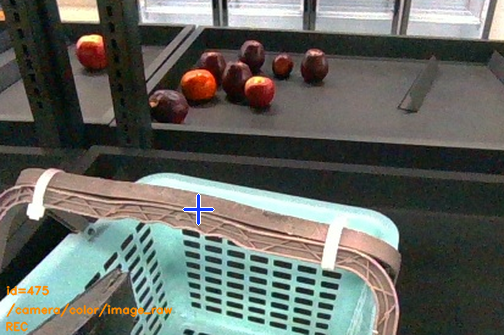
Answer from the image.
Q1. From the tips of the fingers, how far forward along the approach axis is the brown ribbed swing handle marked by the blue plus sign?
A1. 18.1 centimetres ahead.

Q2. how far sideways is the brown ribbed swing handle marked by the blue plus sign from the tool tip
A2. Roughly 6.3 centimetres left for the brown ribbed swing handle marked by the blue plus sign.

